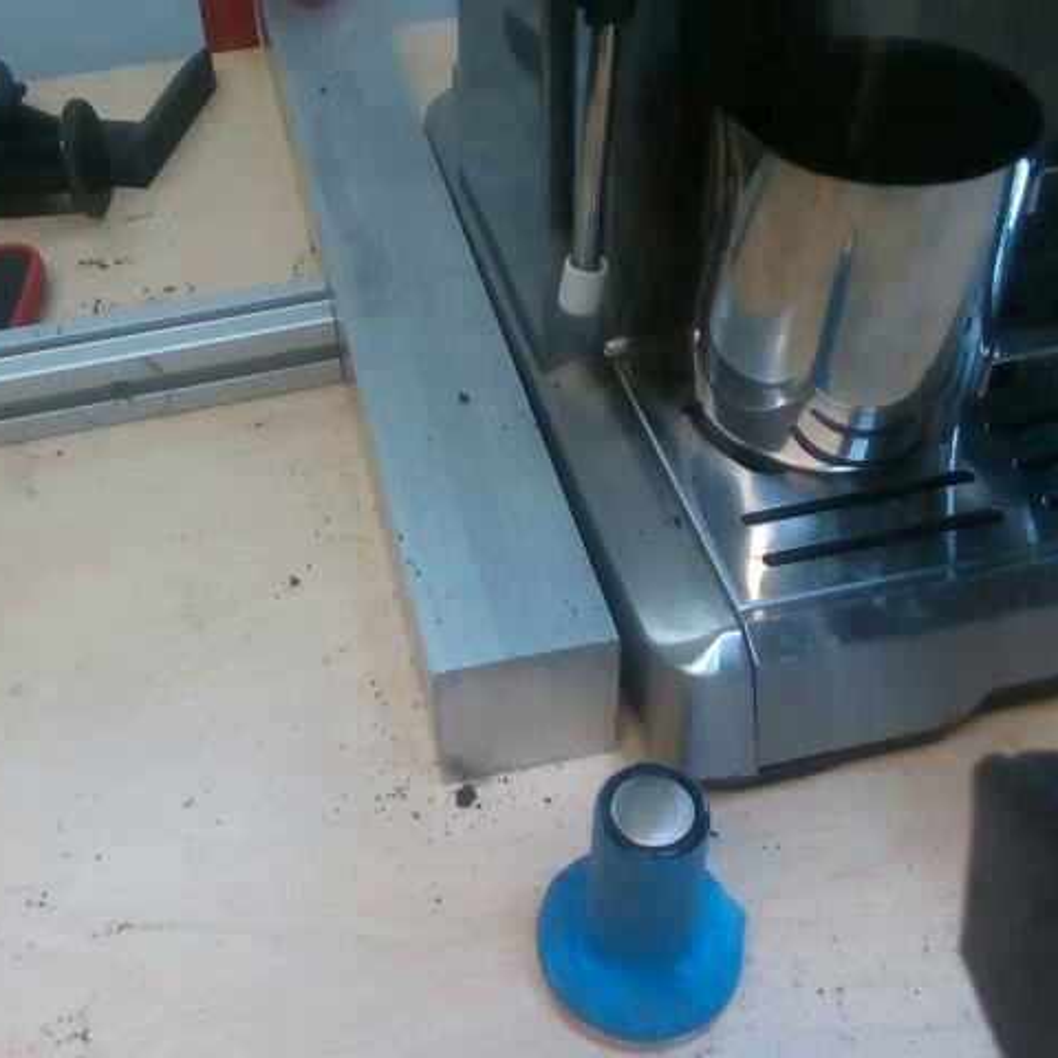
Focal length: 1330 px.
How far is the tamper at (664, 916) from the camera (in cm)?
31.2
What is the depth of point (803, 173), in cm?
31.1
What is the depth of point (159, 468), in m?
0.471
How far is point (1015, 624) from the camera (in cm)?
34.4
